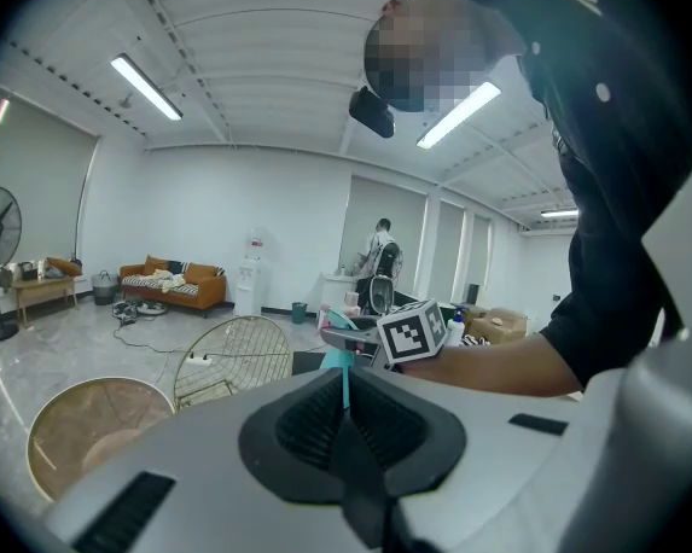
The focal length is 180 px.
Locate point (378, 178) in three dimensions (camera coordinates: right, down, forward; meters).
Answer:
(0.568, -1.692, 2.876)

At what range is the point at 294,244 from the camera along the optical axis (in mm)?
2758

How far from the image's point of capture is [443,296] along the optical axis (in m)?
3.558

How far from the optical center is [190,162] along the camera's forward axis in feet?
7.088

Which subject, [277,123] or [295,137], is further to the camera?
[295,137]

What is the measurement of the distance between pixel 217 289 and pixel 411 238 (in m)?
3.386

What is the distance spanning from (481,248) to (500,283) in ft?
3.684

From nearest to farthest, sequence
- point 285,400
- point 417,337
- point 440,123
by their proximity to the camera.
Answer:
point 285,400 < point 417,337 < point 440,123

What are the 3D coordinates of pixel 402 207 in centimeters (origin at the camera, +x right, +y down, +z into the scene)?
(103.0, -125.2, 309.2)

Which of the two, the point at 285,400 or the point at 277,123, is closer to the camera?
the point at 285,400

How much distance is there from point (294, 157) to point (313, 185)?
57.2cm

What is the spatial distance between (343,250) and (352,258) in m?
0.203

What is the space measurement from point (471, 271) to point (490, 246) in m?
0.804

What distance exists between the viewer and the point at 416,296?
332.5cm

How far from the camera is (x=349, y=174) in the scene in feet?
9.064

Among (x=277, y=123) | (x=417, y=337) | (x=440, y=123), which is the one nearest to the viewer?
(x=417, y=337)

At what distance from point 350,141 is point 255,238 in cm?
208.9

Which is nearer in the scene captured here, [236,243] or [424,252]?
[236,243]

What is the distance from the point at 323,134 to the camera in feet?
7.648

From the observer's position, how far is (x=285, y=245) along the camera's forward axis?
8.973 ft

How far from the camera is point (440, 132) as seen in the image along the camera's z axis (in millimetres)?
1504

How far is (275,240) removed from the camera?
269.2cm

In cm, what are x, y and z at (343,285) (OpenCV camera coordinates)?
(-3.3, 12.9, 254.9)
